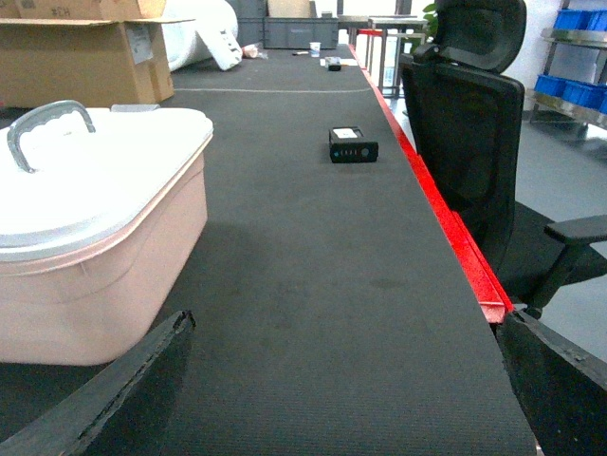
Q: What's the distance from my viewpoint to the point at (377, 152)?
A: Roughly 802 millimeters.
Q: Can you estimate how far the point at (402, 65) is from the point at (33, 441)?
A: Approximately 1162 millimeters.
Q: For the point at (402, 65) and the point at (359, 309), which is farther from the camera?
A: The point at (402, 65), I'd say.
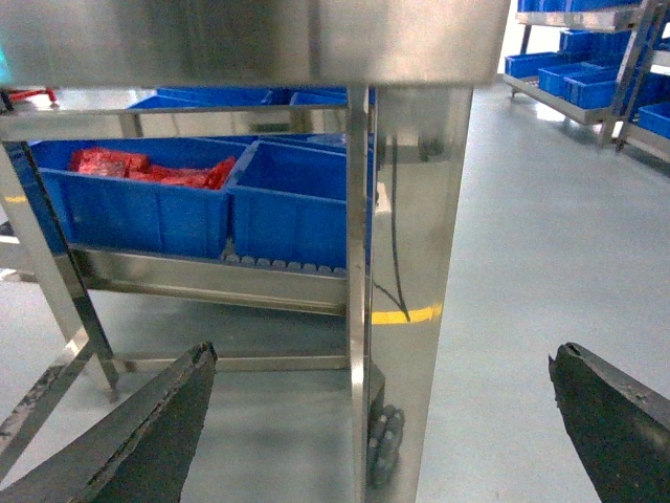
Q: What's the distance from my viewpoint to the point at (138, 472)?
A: Roughly 73 millimeters.
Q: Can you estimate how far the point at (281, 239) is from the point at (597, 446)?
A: Approximately 885 millimeters.
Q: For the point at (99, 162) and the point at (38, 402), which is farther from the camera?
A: The point at (99, 162), I'd say.
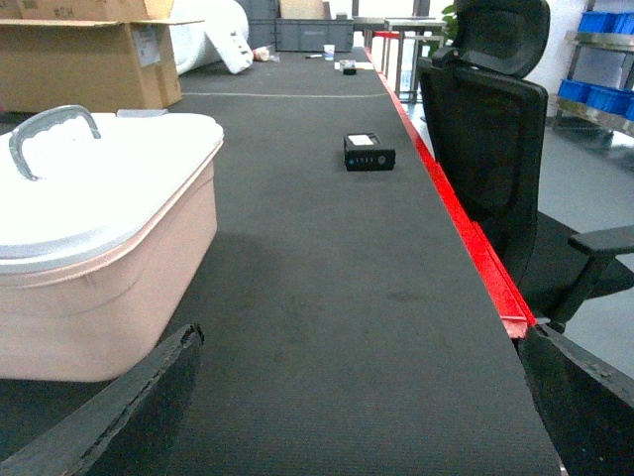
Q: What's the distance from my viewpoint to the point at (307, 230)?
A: Roughly 589 millimeters.
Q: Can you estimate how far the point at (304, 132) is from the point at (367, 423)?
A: Approximately 839 millimeters.
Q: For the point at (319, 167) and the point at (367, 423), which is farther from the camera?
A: The point at (319, 167), I'd say.
